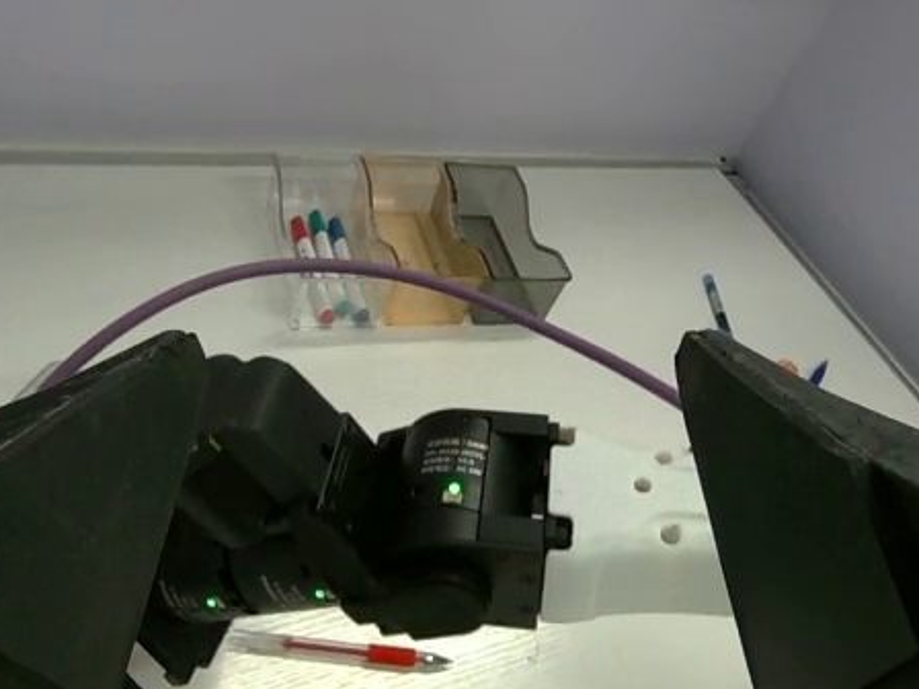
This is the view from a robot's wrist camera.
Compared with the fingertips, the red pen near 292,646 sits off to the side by 3.9 in to the left.
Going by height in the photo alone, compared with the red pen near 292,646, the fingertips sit higher.
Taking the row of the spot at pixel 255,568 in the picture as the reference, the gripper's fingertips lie above it.
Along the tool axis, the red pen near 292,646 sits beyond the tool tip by 1.5 in.
